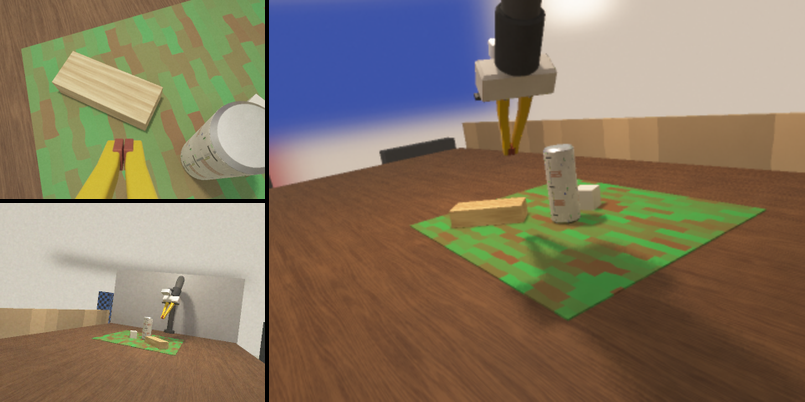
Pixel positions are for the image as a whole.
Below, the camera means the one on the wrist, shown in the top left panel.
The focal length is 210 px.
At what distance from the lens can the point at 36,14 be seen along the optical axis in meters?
0.380

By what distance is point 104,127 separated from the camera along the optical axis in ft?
0.953

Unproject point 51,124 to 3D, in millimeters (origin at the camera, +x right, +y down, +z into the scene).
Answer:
(-114, 36, 296)

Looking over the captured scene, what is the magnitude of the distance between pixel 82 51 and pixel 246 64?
256 mm

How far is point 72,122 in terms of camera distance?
0.970 feet

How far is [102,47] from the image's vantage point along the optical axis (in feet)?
1.125

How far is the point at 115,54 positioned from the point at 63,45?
89 millimetres

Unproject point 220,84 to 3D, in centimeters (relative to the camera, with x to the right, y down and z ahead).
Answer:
(12.9, -2.2, 30.8)

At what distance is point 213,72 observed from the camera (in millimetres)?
316

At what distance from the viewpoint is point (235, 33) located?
342 mm

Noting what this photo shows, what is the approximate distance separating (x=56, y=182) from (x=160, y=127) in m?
0.153

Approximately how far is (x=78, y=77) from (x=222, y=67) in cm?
21.3

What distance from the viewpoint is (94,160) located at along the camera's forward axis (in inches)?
10.78

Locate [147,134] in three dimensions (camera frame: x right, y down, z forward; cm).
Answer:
(2.0, 4.8, 28.4)

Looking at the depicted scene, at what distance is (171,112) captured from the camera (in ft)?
0.968

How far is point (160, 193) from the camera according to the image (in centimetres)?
25.5
